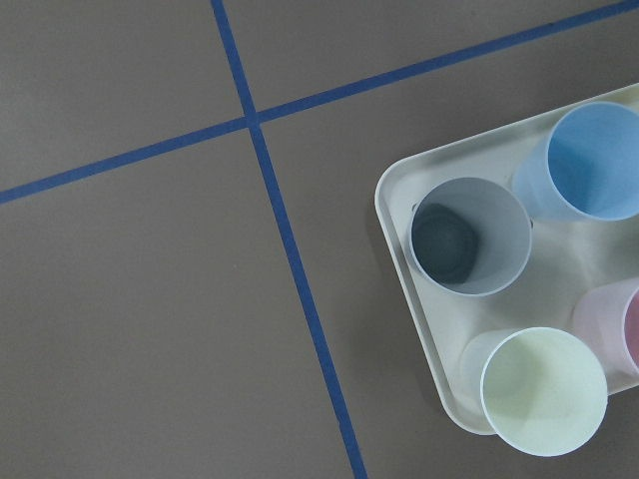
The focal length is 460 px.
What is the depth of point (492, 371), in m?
0.361
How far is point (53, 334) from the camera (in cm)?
37.3
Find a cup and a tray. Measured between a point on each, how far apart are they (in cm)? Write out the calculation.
Cup: pixel (580, 175), depth ≈ 36.4 cm
Tray: pixel (577, 256), depth ≈ 37.0 cm
Offset across the image ≈ 6.5 cm
Depth offset = 37.0 − 36.4 = 0.6 cm
Total distance = √(offset across the image² + depth offset²) = √(6.5² + 0.6²) = 6.5 cm
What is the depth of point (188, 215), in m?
0.380
